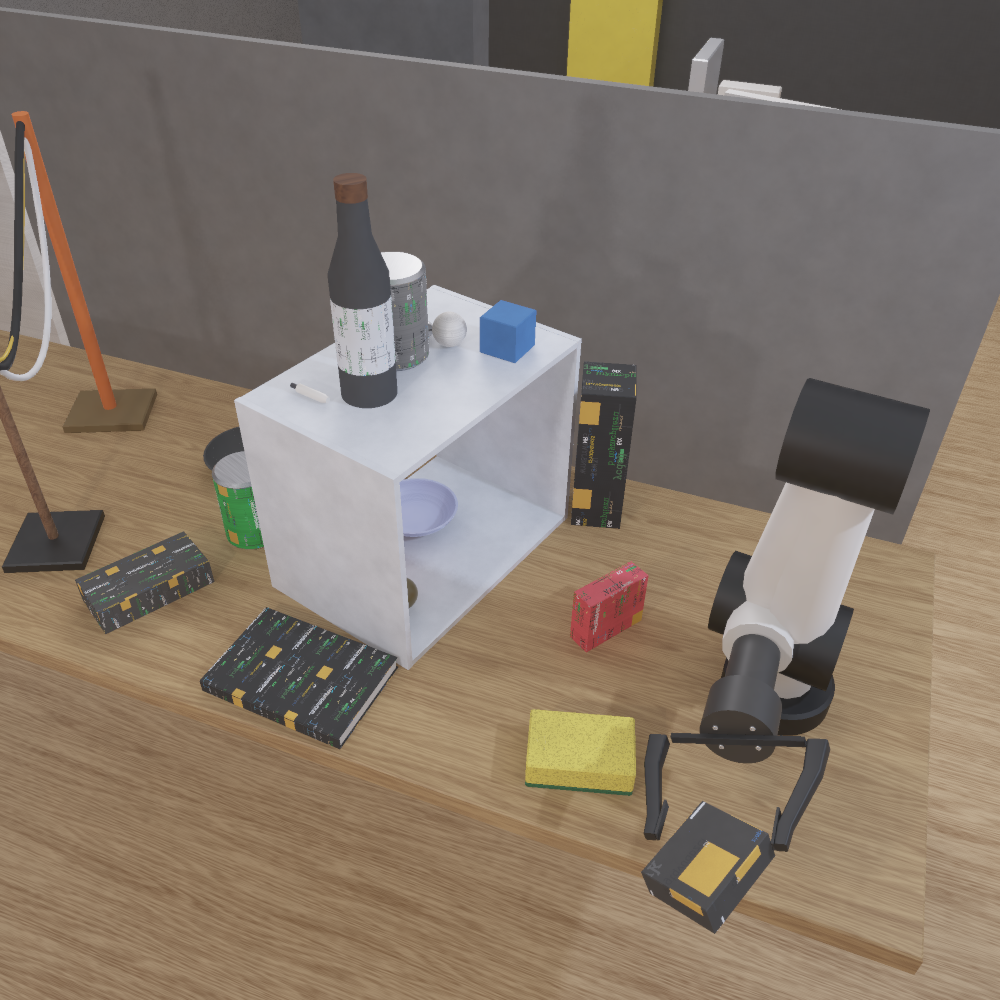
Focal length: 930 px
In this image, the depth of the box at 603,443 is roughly 1160 mm.
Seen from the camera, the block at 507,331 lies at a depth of 1021 mm.
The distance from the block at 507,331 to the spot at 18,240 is 615 mm.
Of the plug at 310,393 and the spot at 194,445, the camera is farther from the spot at 194,445.
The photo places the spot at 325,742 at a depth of 979 mm.
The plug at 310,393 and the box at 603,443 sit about 378 mm from each other.
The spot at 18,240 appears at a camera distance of 1127 mm.
